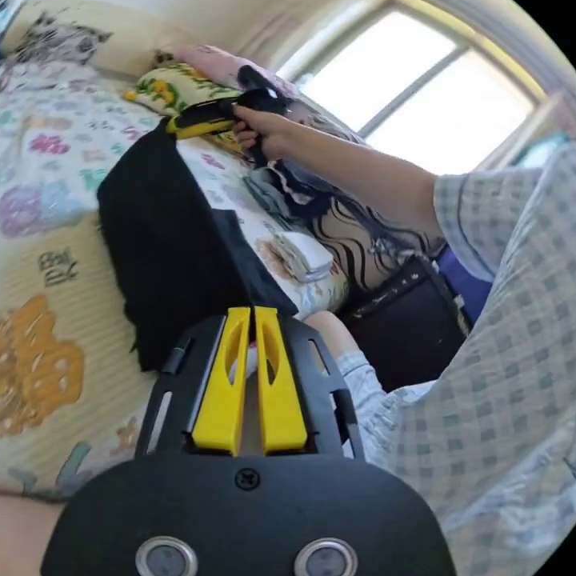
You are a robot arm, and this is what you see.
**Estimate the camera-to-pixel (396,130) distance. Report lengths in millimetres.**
1781 mm.

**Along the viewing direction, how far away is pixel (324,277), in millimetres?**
1182 mm.

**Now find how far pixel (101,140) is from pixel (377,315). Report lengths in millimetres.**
1495 mm.

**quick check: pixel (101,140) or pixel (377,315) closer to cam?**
Pixel (101,140).

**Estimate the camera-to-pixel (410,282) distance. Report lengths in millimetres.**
1026 mm.

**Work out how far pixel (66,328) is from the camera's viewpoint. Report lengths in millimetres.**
263 mm.

